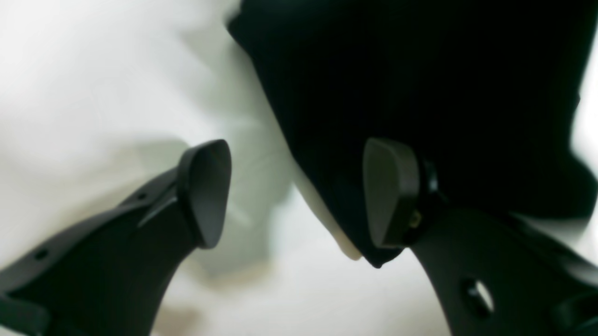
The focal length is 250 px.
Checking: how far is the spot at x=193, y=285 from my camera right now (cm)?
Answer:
14.6
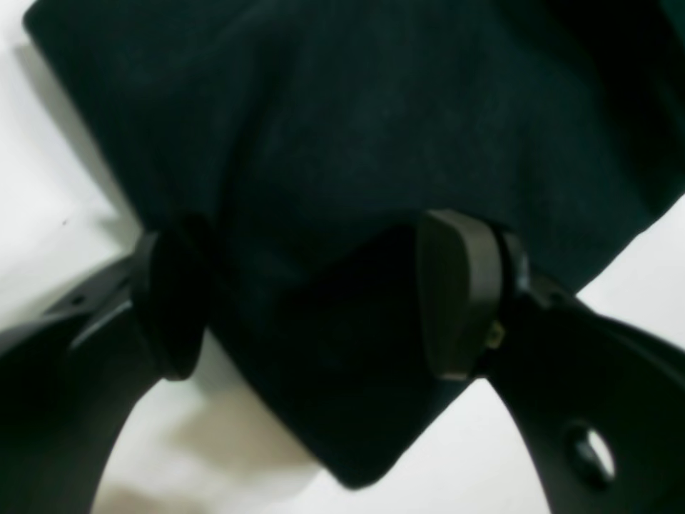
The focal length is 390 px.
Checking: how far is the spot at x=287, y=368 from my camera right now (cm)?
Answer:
11.6
